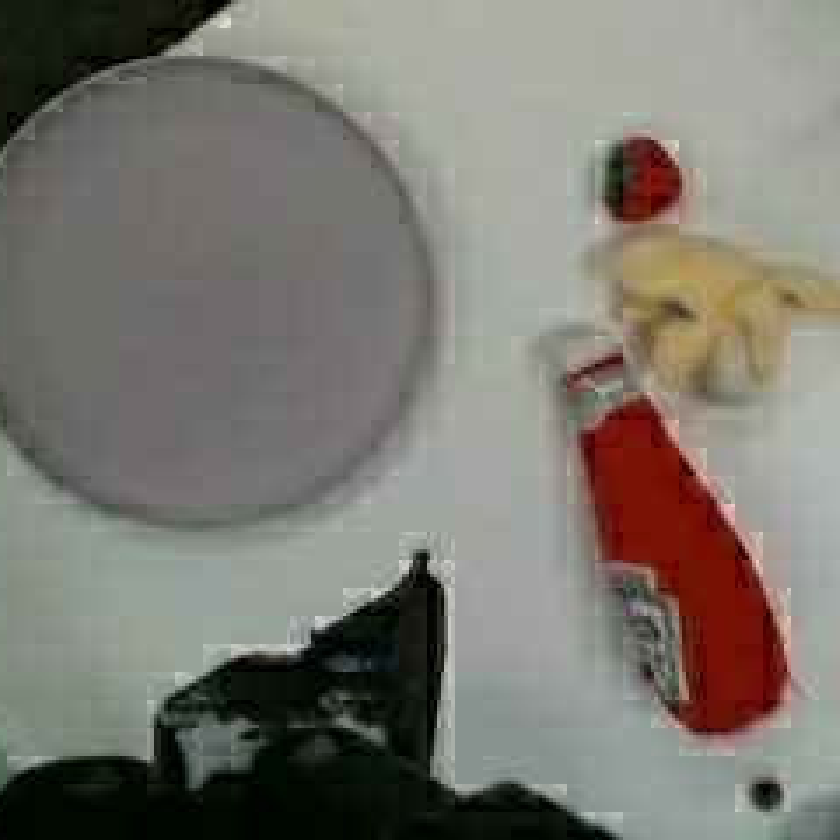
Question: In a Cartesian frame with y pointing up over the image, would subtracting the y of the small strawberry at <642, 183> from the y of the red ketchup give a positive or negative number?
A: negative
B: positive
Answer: A

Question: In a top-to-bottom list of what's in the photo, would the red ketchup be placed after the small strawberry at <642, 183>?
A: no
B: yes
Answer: B

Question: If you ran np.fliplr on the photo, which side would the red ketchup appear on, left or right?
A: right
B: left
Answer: B

